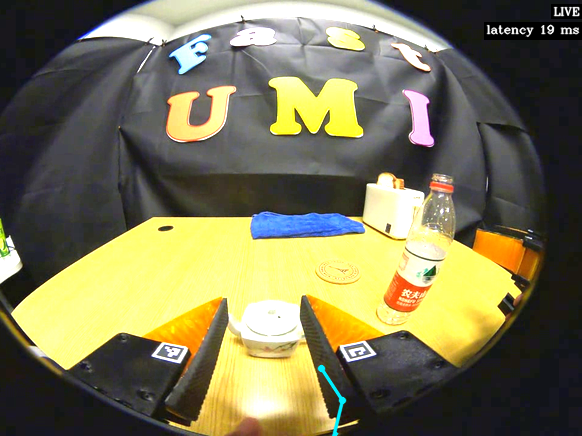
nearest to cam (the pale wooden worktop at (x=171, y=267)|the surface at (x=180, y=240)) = the pale wooden worktop at (x=171, y=267)
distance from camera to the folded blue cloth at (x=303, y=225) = 0.555 m
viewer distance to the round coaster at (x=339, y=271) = 0.342 m
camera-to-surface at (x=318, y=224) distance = 0.564 m
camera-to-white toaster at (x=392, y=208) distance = 0.497 m
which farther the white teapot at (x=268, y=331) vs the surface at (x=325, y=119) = the surface at (x=325, y=119)
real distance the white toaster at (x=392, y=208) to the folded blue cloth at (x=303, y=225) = 0.264 m
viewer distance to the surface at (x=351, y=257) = 0.408 m
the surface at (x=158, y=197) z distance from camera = 0.658 m
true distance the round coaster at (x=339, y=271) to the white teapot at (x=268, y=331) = 0.242 m
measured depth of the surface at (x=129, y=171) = 0.590 m
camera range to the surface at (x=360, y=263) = 0.376 m
